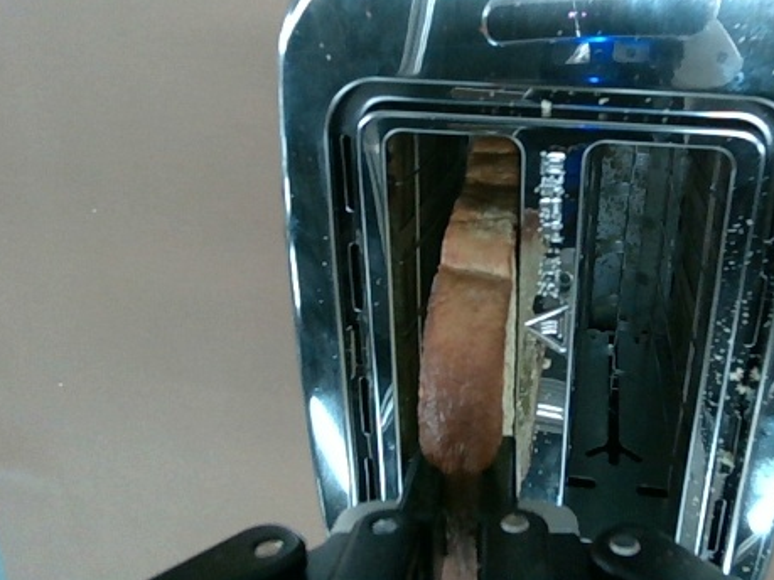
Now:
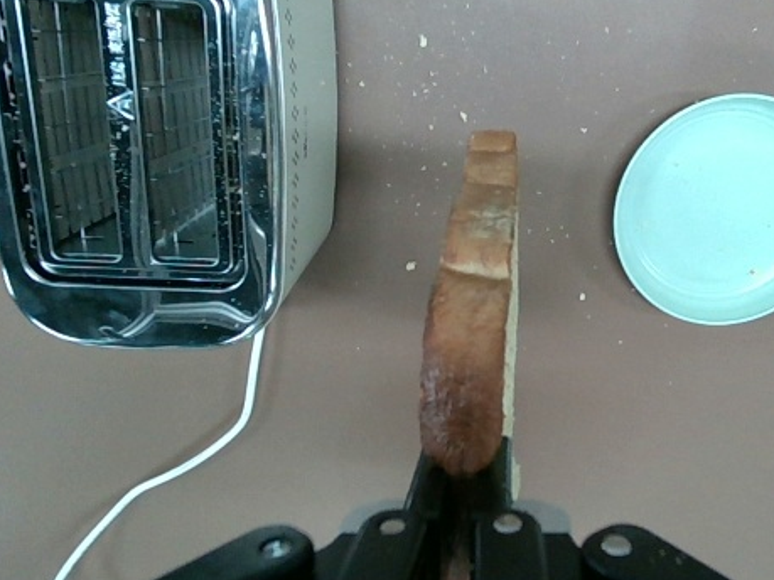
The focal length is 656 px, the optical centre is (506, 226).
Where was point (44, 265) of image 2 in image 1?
hidden
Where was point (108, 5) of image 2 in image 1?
[548, 157]
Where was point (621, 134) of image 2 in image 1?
out of view
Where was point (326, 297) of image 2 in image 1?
hidden
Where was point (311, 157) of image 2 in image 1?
hidden
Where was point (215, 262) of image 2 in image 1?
hidden
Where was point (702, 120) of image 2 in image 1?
out of view
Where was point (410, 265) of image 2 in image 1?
out of view
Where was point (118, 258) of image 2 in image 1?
hidden
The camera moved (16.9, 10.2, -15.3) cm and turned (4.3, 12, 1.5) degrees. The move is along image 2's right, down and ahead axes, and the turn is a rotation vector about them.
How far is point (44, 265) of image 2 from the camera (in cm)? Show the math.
In image 1: hidden, so can't triangulate
Depth by eye ≈ 34.9 cm
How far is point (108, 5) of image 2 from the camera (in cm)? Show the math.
In image 1: (548, 157)
Lens distortion: small
Without the rotation = (548, 157) rotated by (-4.3, -12, -1.5) degrees = (409, 207)
Parallax in x = 409 - 108 = 301 px
Pixels from centre = 409 - 506 = -97 px
Depth = (focal length × move right - pixels from centre × move ahead) / parallax = (656 × 16.9 - (-97) × (-15.3)) / 301 = (11086.4 - 1484.1) / 301 = 9602.3 / 301 = 31.9 cm
